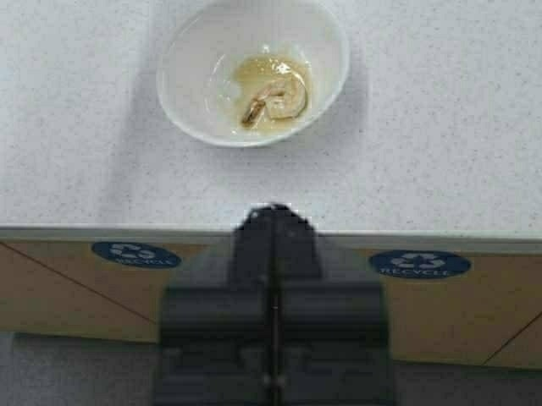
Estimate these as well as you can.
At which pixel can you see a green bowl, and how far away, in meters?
I'd need a view that shows the green bowl, and this one doesn't.
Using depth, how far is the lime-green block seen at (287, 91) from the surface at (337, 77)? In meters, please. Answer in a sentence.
I can't spot any lime-green block.
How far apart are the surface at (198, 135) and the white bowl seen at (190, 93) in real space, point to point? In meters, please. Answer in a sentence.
I'd say 0.06 metres.
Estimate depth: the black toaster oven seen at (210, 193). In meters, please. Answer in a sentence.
I can't find the black toaster oven in this picture.
